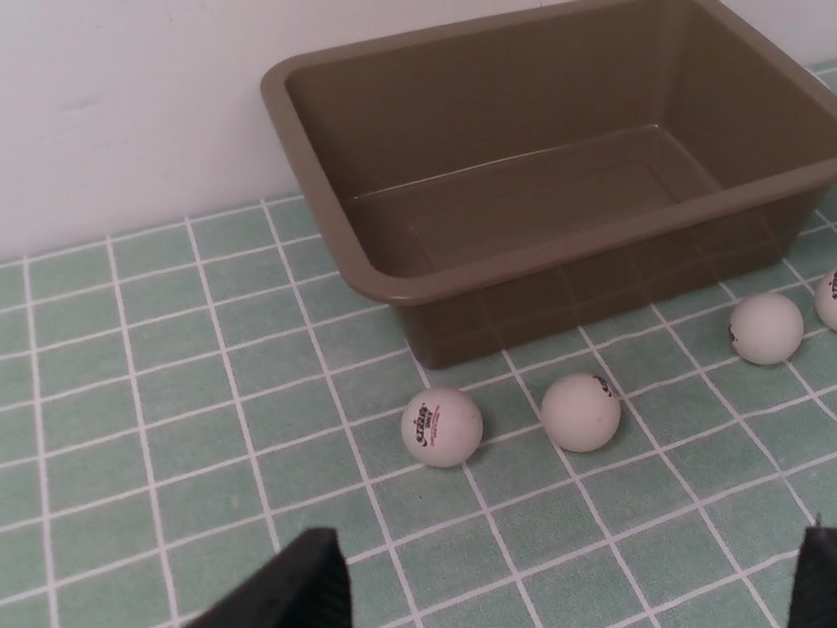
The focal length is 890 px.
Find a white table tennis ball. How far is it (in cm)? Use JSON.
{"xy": [581, 408], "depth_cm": 42.9}
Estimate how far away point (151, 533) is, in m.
0.414
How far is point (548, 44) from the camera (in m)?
0.584
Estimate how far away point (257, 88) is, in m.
0.542
